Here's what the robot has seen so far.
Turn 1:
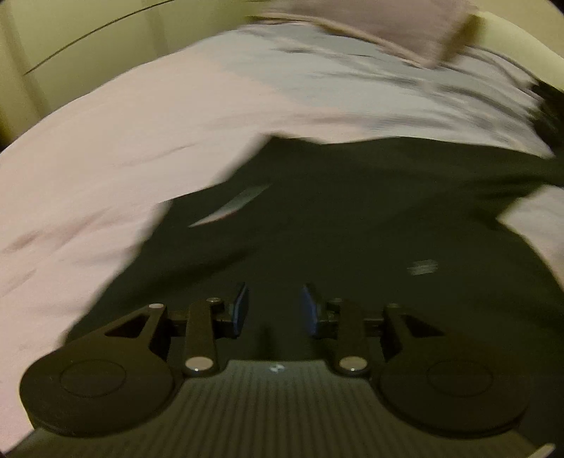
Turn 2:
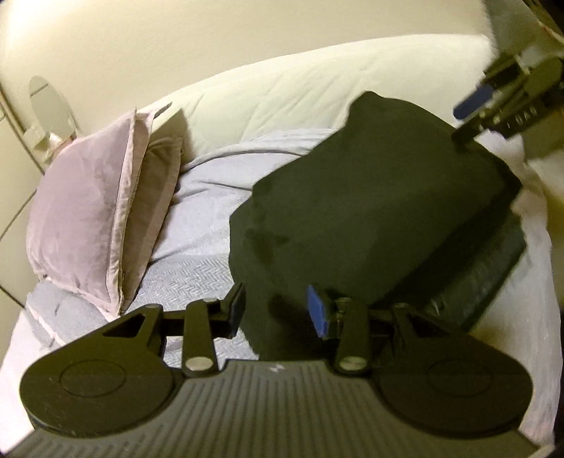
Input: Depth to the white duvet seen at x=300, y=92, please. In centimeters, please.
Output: 42.8cm
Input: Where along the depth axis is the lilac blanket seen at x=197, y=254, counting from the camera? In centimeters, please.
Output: 47.7cm
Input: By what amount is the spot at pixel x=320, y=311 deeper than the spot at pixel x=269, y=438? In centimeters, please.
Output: 6.9cm
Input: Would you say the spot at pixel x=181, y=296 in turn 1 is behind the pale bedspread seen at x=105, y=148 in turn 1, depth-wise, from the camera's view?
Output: no
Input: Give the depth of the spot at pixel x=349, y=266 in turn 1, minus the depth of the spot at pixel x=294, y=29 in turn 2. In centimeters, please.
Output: -23.3cm
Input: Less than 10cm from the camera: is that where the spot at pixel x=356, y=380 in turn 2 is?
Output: yes
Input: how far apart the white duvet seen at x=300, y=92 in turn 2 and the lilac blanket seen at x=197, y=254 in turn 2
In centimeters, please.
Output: 35.7cm
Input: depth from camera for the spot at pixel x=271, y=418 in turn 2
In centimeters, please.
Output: 4.4cm
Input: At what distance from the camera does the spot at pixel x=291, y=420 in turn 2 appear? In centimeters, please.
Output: 4.4cm
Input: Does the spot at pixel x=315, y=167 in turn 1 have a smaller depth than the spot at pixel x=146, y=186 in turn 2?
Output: yes
